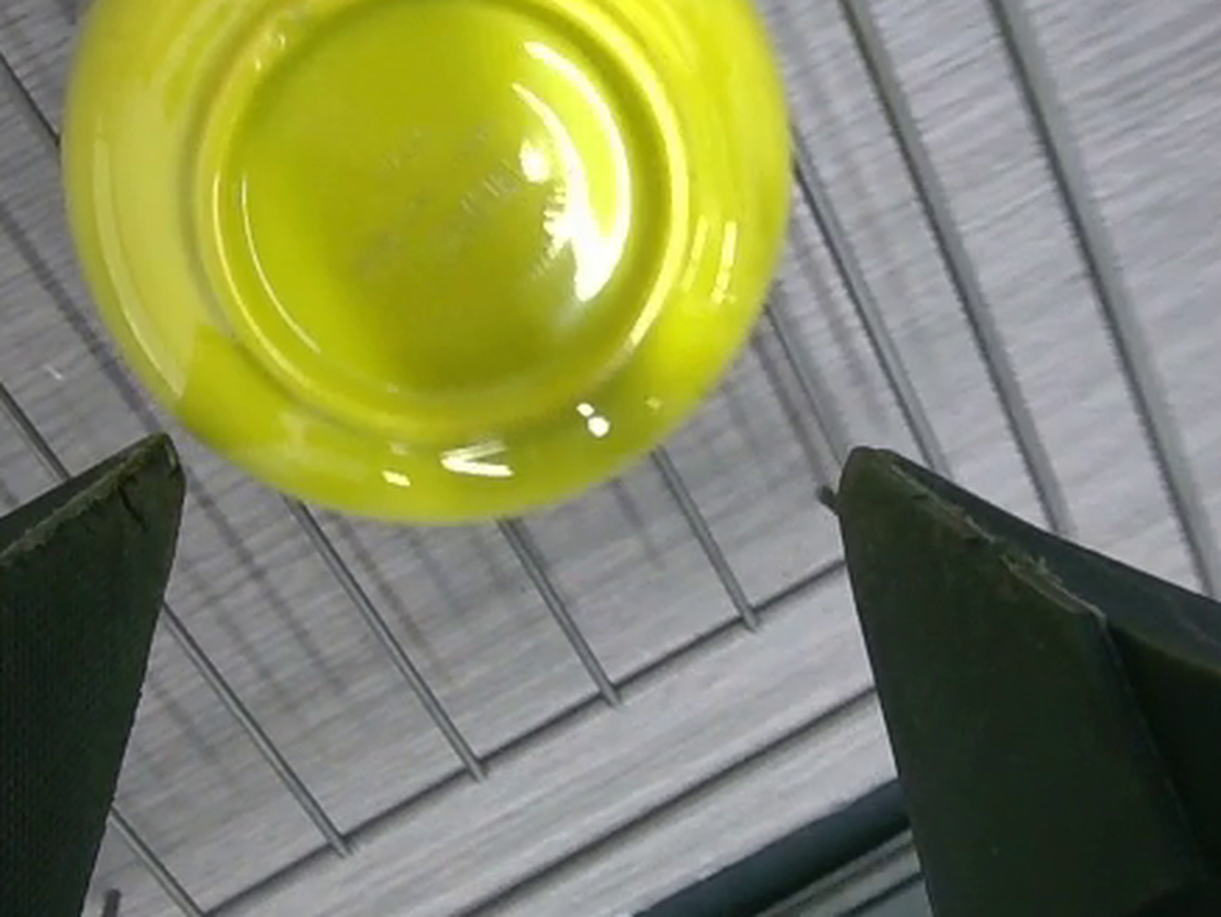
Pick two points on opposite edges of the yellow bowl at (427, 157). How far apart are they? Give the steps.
Physical size ≈ 8.8 cm
Edge pixels: (65, 150), (787, 150)
Size in the image = 787 − 65 = 722 px
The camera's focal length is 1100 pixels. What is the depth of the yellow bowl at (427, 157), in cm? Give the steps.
Distance = focal length × physical size ÷ size in the image = 1100 × 8.8 ÷ 722 = 13.4 cm
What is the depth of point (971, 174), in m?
0.22
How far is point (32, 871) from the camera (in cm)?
10.5
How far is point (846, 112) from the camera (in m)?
0.21
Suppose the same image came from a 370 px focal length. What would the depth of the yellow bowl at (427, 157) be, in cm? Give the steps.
Distance = focal length × physical size ÷ size in the image = 370 × 8.8 ÷ 722 = 4.5 cm
